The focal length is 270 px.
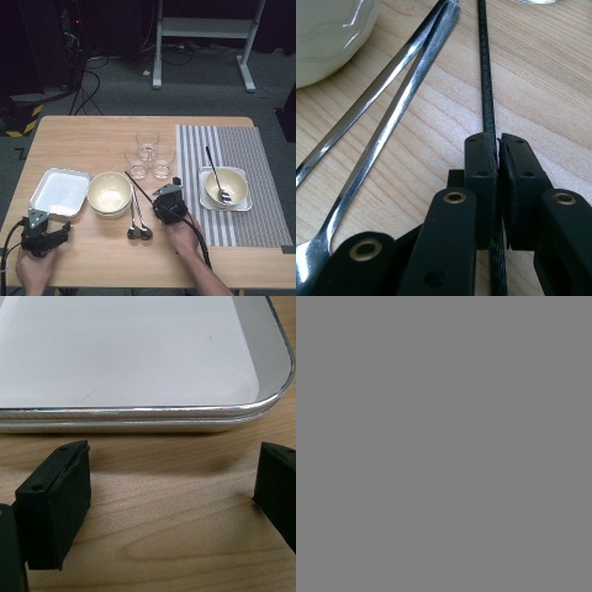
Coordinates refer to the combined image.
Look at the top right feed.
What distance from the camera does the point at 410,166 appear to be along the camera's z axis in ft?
0.380

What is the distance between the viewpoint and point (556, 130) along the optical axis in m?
0.117

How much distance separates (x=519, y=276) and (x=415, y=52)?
114 millimetres

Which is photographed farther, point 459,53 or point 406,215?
point 459,53

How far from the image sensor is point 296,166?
12.0 cm

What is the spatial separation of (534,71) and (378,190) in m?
0.093

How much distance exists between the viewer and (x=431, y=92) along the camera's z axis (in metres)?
0.130

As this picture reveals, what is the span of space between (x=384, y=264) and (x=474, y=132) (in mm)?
76

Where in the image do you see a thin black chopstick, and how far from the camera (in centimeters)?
[486, 79], 13.0 centimeters

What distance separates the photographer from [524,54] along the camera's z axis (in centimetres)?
13.5

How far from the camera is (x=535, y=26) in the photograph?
142 millimetres

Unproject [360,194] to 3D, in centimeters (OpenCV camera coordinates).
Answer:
(-3.3, 1.9, 11.3)

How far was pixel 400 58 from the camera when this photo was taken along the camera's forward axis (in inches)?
5.50

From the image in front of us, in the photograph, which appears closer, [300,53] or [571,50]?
[300,53]

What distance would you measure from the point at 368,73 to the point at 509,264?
109 mm

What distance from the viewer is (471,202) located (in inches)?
2.71

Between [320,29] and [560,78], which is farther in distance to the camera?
[560,78]

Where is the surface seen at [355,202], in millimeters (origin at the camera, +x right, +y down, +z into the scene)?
(-35, 22, 112)
